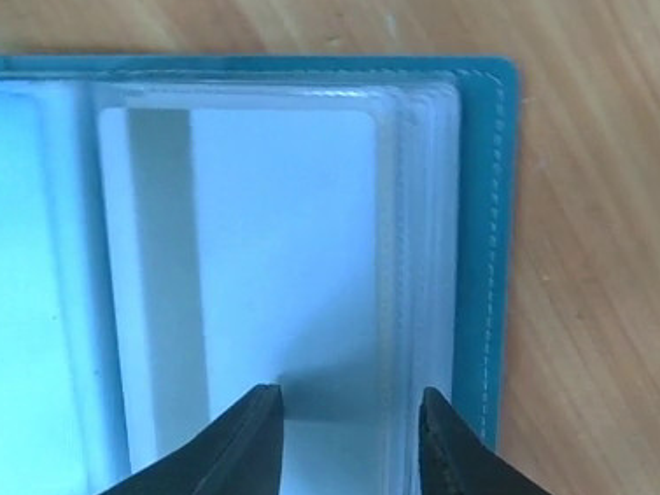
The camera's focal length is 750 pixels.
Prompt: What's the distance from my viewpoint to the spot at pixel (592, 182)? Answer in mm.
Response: 158 millimeters.

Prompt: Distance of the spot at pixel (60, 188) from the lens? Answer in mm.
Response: 150 millimeters.

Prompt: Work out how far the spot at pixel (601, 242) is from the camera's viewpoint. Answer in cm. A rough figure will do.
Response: 16 centimeters.

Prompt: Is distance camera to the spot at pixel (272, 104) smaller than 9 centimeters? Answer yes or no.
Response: No.

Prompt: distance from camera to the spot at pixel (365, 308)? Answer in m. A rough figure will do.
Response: 0.14 meters.

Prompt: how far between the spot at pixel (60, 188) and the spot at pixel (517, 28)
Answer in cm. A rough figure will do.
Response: 10 centimeters.

